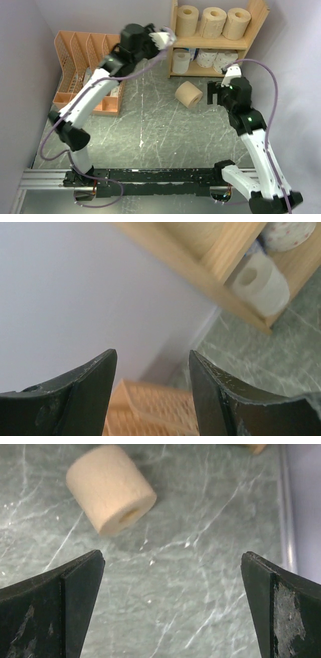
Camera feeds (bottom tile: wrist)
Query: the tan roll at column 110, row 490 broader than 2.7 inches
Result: yes
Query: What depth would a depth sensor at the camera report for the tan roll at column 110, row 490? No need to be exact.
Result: 14 inches
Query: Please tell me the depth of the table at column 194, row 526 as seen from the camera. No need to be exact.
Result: 18 inches
